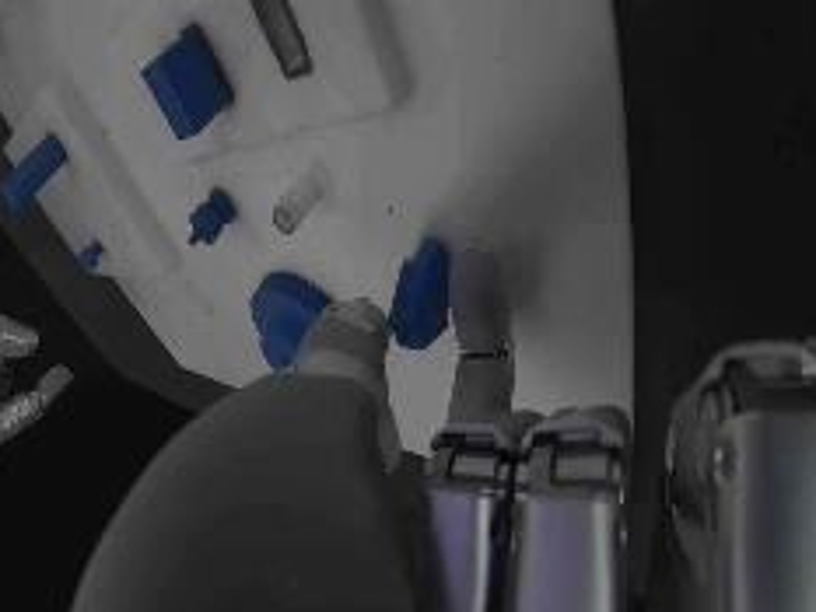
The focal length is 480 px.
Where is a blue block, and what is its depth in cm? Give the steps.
Pixel: (187, 82)
Edge pixels: (168, 49), (209, 118)
Apparent span = √((209 - 168)² + (118 - 49)²) = 80 px
Actual span ≈ 2.0 cm
Distance from the camera = focal length · actual span / apparent span = 480 · 2.0 / 80 = 12.0 cm
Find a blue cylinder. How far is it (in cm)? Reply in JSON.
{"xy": [22, 187], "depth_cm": 19.0}
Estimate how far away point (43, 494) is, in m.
1.071
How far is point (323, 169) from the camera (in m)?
0.144
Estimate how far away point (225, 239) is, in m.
0.204
